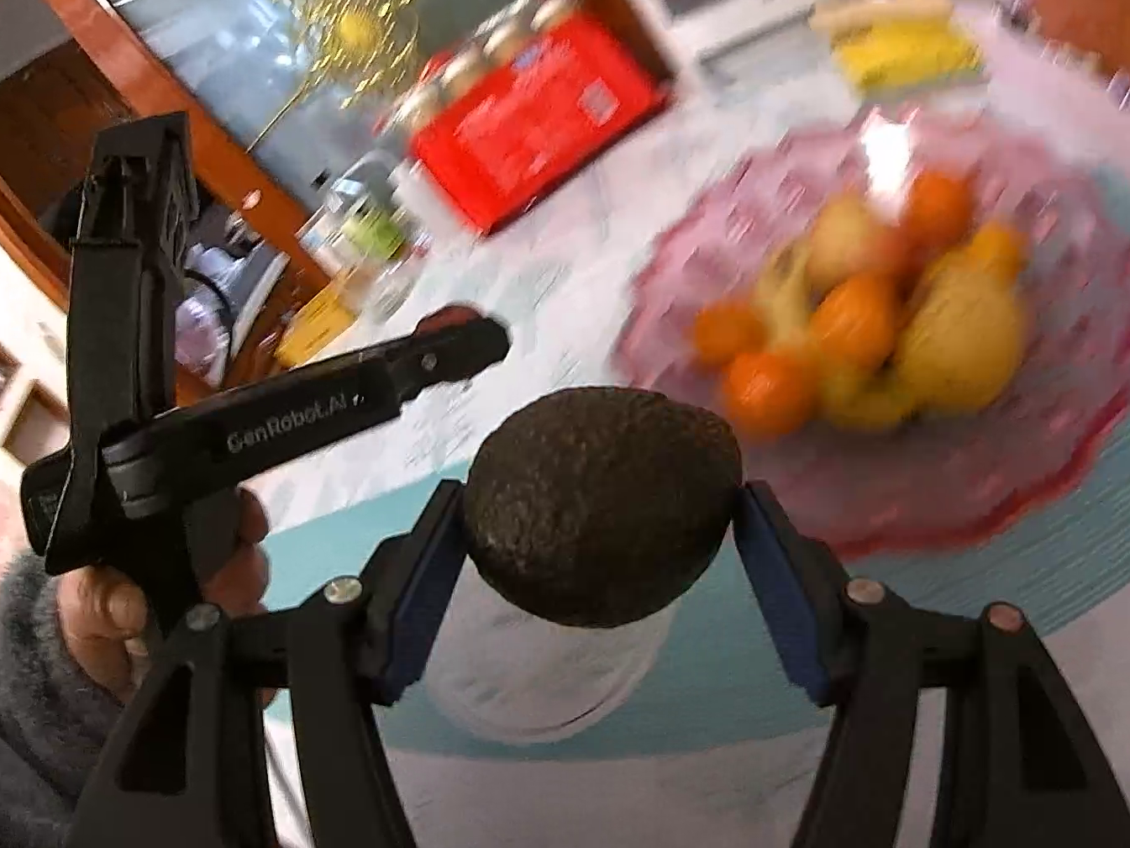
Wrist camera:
Would placing the dark avocado require less free space than placing the red pack? Yes
If you reflected this image in a mirror held along its side edge, would the reflection show the red pack to the left or right of the yellow mottled fruit at x=962, y=345? Right
Would the yellow mottled fruit at x=962, y=345 slide through a gap that the red pack only barely fits through? Yes
If a grayscale depth render shows close things white and distant things black, which would be blacker, the yellow mottled fruit at x=962, y=345 or the red pack? The red pack
Would a student be correct in claiming the camera is closer to the yellow mottled fruit at x=962, y=345 than to the red pack? Yes
On the horizontal interval spanning the centers of the yellow mottled fruit at x=962, y=345 and the red pack, which end, left or right, is the yellow mottled fruit at x=962, y=345 at? Right
